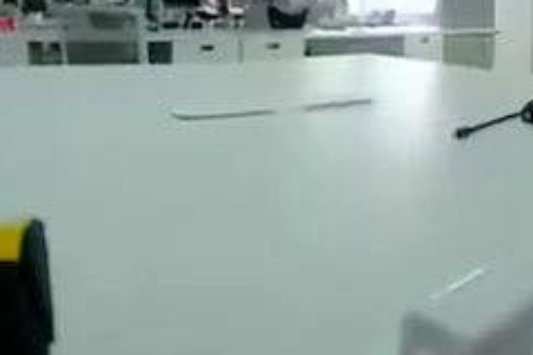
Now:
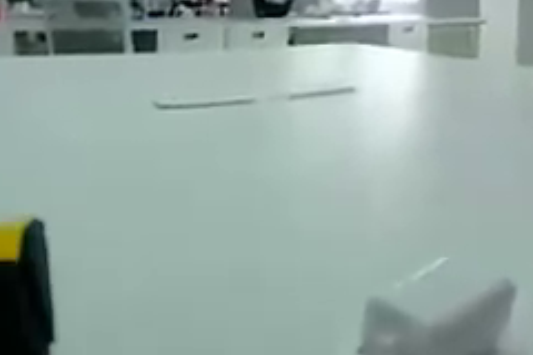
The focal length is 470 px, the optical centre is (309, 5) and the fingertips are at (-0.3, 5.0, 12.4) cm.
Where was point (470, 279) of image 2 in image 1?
[506, 291]
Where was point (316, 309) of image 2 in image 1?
[346, 323]
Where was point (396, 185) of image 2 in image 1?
[419, 196]
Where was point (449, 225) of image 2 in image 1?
[477, 236]
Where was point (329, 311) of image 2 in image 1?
[359, 325]
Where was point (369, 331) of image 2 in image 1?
[407, 346]
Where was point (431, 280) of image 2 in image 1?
[468, 292]
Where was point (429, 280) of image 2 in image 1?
[466, 292]
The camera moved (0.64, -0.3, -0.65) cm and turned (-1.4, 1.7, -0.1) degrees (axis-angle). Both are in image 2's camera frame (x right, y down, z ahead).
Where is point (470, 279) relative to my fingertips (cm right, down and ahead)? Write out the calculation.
Same point in image 1: (506, 291)
Lens distortion: too large to triangulate
Estimated depth ~ 13.7 cm
Right of the camera ~ 5.6 cm
Down from the camera ~ 9.6 cm
From the fingertips = (right, down, depth) - fingertips = (5.6, 9.6, 13.7) - (-0.3, 5.0, 12.4) = (5.9, 4.6, 1.3) cm
Between the fingers? no
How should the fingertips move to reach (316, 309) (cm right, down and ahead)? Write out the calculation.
Same point in image 1: (346, 323)
Lens distortion: too large to triangulate
Estimated depth ~ 17.7 cm
Right of the camera ~ 0.3 cm
Down from the camera ~ 13.5 cm
From the fingertips = (right, down, depth) - fingertips = (0.3, 13.5, 17.7) - (-0.3, 5.0, 12.4) = (0.6, 8.5, 5.3) cm
Between the fingers? no
